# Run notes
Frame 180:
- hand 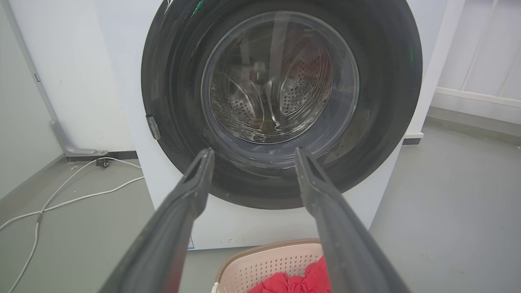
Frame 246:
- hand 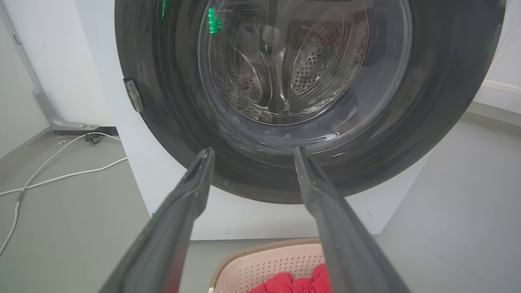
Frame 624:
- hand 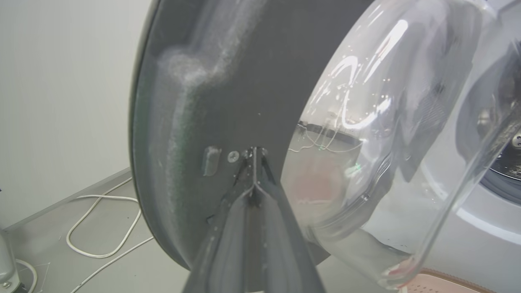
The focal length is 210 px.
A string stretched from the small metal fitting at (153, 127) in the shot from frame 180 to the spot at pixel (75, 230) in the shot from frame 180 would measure 26.9 inches.
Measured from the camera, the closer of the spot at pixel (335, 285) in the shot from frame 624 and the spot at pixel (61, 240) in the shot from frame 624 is the spot at pixel (335, 285) in the shot from frame 624.
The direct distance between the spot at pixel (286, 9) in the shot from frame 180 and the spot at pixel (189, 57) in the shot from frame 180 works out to 6.9 inches.
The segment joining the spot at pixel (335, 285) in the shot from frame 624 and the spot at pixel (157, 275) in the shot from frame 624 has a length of 19.3 inches.
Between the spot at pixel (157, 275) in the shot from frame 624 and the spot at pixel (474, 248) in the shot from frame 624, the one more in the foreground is the spot at pixel (474, 248) in the shot from frame 624.
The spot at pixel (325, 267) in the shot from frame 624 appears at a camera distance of 23.6 inches.
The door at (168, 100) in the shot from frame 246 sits 11.8 inches from the camera.
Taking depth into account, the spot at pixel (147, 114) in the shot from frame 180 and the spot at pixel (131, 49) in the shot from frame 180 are 4.5 inches apart.
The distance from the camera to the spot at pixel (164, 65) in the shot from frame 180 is 13.2 inches.
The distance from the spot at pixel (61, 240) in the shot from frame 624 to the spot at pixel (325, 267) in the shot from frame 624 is 33.5 inches.
